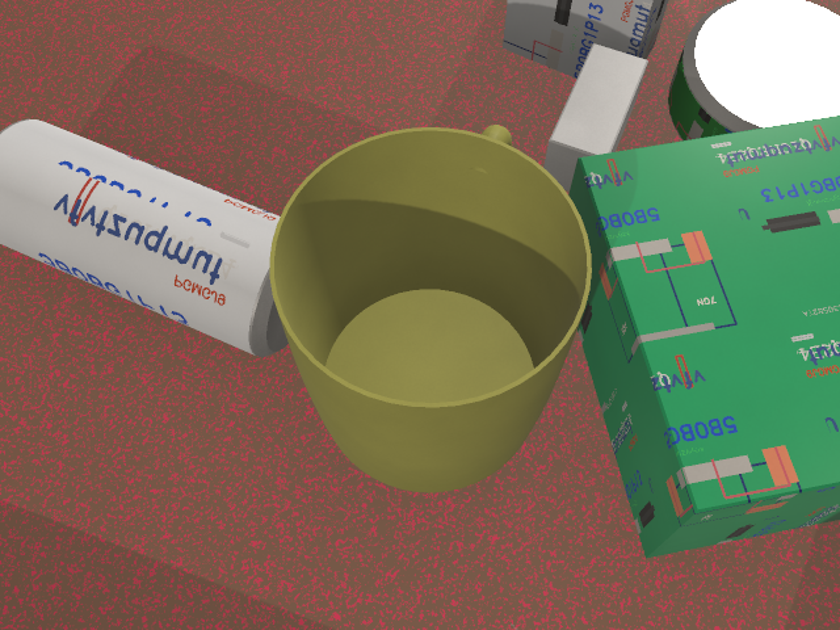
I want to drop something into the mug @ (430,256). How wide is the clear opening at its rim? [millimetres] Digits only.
92
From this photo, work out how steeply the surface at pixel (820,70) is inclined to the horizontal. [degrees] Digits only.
0
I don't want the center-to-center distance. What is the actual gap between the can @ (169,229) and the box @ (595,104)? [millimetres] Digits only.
104
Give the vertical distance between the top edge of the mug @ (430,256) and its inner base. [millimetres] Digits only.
100
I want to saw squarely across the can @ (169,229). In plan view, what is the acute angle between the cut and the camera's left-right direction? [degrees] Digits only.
64
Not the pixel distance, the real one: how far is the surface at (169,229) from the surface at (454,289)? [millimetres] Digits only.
116
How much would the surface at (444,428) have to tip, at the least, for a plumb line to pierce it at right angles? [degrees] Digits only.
90
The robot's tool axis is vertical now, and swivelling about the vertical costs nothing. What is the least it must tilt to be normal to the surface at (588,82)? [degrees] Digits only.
0
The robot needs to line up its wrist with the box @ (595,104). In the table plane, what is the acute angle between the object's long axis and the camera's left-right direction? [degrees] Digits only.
67
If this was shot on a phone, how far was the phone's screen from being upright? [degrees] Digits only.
64
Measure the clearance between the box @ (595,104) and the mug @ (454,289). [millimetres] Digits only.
39
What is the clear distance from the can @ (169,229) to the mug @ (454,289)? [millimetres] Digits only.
11
